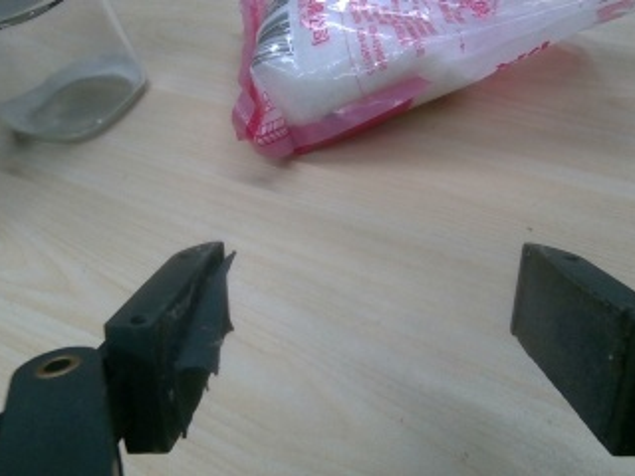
real distance the point at (298, 66) to the bag at (407, 60) = 5cm
real distance the point at (391, 84) to the point at (455, 393) = 12cm
real distance the point at (630, 221) to the point at (179, 72) = 26cm
